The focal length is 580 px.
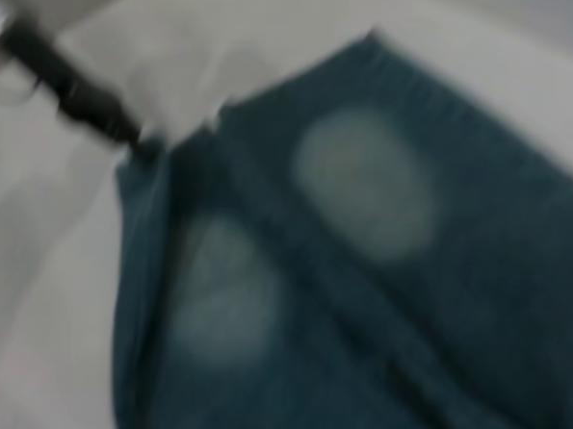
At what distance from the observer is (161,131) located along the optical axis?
0.575m

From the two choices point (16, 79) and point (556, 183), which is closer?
point (556, 183)

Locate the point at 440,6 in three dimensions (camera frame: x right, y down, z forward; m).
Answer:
(0.143, -0.194, 0.545)

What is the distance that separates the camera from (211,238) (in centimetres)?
46.5

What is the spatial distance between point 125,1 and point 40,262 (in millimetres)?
400

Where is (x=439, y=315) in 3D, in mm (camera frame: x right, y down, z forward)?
(95, 63, 361)

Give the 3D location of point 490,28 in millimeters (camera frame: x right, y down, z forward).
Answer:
(176, -161, 504)

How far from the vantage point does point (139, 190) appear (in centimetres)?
51.8

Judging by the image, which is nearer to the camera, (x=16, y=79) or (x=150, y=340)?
(x=150, y=340)

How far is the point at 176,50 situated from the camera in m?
0.653

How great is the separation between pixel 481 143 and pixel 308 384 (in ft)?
0.700

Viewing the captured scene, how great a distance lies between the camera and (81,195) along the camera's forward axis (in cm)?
55.7

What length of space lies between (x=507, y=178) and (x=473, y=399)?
0.157m

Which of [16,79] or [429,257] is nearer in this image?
[429,257]

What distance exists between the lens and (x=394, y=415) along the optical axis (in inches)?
13.14

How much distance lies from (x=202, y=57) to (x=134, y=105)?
0.089 meters

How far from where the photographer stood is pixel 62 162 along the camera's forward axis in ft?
1.965

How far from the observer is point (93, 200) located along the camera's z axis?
54.6cm

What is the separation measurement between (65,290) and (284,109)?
0.801 ft

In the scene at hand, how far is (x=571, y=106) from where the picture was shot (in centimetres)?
42.7

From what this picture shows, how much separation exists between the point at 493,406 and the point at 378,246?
0.129 metres
